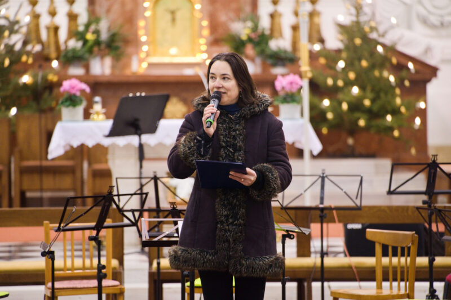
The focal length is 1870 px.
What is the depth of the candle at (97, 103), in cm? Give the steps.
Edges: (96, 96), (97, 110)
Physical size: about 11.5 cm
Size in pixels = sqrt((97 - 96)^2 + (110 - 96)^2) = 14 px
Distance = focal length * physical size / size in pixels = 1870 * 11.5 / 14 = 1536.1 cm
